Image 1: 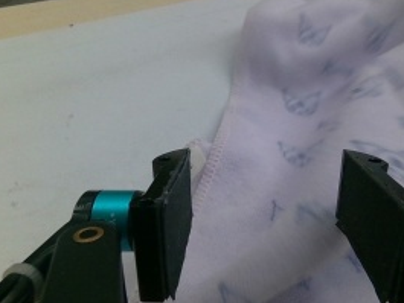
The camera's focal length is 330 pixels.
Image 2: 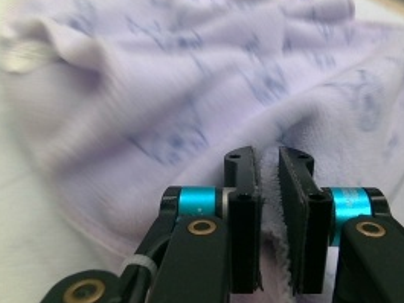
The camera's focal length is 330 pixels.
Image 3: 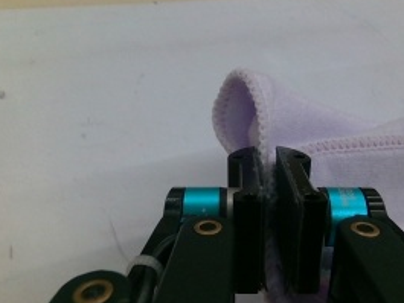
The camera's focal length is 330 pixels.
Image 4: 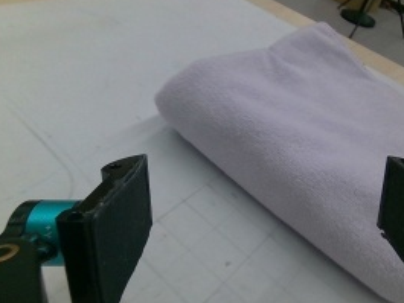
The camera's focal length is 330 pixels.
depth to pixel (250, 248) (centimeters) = 17.5
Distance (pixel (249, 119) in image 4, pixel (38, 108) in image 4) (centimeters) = 14.0
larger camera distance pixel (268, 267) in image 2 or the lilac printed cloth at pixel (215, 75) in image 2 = lilac printed cloth at pixel (215, 75) in image 2
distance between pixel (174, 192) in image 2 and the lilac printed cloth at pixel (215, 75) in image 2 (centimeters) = 10.6
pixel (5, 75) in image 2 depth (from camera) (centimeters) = 20.2
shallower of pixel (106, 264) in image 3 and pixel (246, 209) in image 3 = pixel (246, 209) in image 3
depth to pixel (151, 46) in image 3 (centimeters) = 25.5
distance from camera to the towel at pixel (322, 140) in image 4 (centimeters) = 18.7
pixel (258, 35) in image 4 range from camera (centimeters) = 37.2
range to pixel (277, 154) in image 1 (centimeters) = 20.1
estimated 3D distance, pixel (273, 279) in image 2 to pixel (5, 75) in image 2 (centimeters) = 19.0
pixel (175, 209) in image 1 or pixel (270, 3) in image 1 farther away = pixel (270, 3) in image 1
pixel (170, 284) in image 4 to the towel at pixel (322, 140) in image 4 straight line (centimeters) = 11.4
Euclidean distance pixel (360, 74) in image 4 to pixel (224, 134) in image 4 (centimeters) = 15.7
